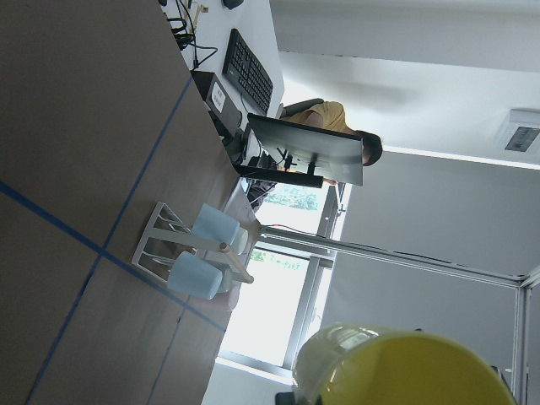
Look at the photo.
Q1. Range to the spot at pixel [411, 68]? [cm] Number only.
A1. 220.4

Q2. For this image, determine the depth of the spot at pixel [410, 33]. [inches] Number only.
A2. 87.0

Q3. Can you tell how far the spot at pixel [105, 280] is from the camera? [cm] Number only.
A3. 67.6

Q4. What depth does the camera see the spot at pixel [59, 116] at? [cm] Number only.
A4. 52.1

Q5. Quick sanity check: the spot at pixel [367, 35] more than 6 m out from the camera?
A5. No

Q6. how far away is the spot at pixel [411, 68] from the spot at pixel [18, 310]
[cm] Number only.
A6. 222.1

